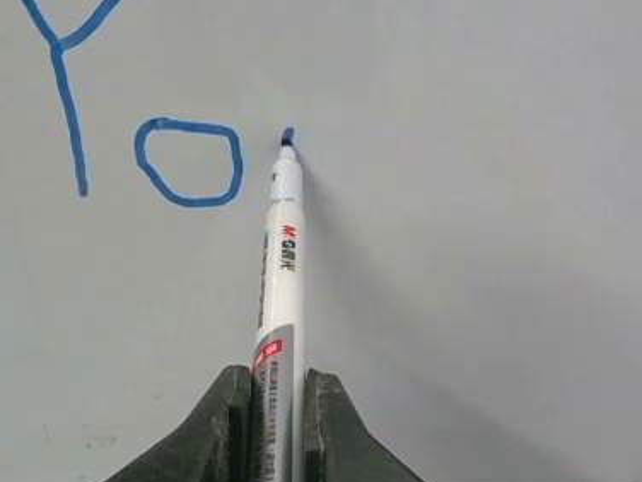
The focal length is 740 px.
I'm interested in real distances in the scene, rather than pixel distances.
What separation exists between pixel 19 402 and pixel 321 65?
0.155 meters

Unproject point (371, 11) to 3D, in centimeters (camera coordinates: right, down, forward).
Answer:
(1.3, -5.8, 19.2)

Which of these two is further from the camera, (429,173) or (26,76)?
(429,173)

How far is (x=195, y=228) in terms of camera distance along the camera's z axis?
0.221 metres

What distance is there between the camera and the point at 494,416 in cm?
28.3

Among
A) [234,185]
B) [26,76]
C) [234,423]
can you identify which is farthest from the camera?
[234,185]

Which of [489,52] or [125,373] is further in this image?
[125,373]

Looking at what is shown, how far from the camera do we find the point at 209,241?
0.225 meters

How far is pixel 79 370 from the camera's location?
0.809 ft

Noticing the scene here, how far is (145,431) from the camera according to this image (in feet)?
0.872

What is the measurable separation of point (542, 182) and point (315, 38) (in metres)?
0.081

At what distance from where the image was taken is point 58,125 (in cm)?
20.0

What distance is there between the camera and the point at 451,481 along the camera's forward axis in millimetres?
300

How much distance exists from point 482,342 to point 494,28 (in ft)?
0.362

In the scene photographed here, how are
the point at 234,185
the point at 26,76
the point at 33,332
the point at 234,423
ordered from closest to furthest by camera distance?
1. the point at 234,423
2. the point at 26,76
3. the point at 234,185
4. the point at 33,332

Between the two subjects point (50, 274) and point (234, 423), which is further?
point (50, 274)

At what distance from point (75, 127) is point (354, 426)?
0.128 m

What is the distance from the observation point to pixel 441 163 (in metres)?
0.217

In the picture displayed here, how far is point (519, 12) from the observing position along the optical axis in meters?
0.196

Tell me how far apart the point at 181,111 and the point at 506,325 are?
131 millimetres

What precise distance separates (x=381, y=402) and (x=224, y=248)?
3.56 inches

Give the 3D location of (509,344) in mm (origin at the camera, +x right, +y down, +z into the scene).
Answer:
(67, 37, 261)

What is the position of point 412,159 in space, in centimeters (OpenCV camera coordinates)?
(2.6, -2.3, 21.6)
